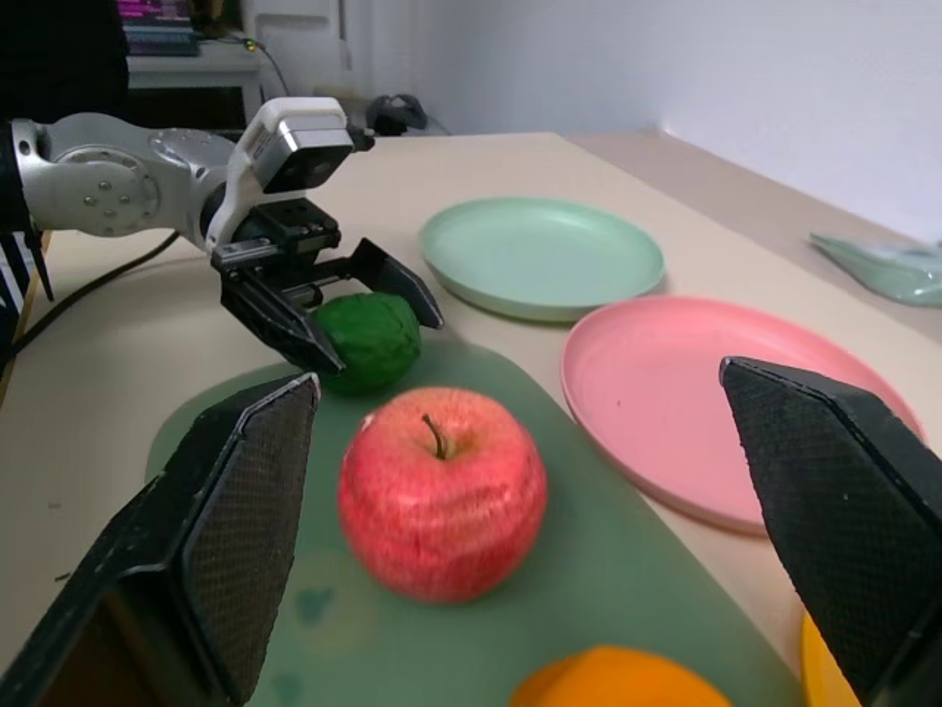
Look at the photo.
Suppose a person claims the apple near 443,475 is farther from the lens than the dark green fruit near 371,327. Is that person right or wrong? Wrong.
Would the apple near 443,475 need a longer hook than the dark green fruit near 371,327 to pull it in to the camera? No.
